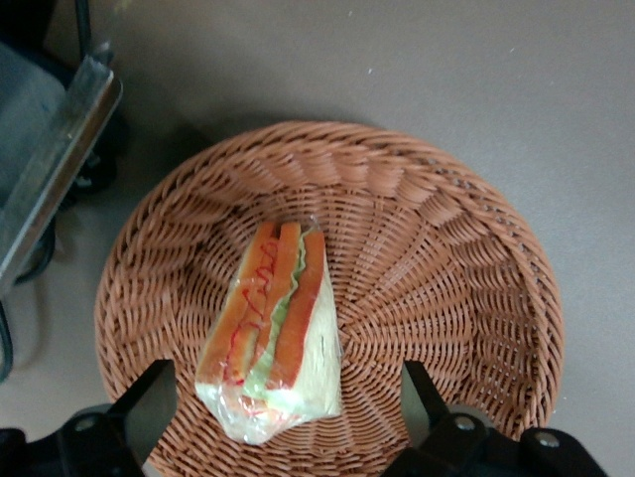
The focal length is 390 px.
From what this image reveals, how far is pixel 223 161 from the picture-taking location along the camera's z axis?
20.6 centimetres

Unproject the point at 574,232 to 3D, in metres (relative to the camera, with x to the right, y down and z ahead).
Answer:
(0.174, -0.008, 0.260)

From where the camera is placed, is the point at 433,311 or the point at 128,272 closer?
the point at 128,272

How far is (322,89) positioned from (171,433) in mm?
259

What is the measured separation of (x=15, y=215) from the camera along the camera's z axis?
185 mm

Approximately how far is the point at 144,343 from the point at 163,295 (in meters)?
0.036

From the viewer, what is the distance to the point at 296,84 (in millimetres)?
246

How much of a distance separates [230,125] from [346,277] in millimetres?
129

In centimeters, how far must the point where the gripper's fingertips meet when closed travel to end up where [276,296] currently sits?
3.8

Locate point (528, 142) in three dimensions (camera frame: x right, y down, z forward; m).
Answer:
(0.135, -0.065, 0.247)

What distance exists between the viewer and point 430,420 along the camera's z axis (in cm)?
11.3

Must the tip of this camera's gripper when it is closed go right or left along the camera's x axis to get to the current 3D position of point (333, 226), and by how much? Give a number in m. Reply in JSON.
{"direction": "right", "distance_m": 0.021}

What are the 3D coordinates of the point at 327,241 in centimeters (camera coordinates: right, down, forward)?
(0.5, -0.1, 26.0)

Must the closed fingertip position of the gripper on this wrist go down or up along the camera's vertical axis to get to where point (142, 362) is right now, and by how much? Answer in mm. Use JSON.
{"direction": "down", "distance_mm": 29}

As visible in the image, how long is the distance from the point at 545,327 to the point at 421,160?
0.119 metres

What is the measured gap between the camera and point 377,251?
0.852ft

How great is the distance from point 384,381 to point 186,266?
0.165m

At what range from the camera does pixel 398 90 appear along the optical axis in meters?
0.244

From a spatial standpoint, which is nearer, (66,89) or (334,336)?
(66,89)

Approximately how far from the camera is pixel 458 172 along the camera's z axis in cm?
20.4

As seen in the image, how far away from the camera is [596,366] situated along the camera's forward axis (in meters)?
0.285

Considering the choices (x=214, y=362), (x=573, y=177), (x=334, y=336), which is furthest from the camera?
(x=573, y=177)

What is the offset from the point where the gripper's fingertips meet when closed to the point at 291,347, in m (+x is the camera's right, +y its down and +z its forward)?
(-0.001, -0.007, 0.005)

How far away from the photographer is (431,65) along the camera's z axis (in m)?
0.239

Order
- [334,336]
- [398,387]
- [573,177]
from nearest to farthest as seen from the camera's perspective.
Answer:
[334,336] → [573,177] → [398,387]

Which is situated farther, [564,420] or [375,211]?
[564,420]

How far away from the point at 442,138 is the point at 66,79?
211 mm
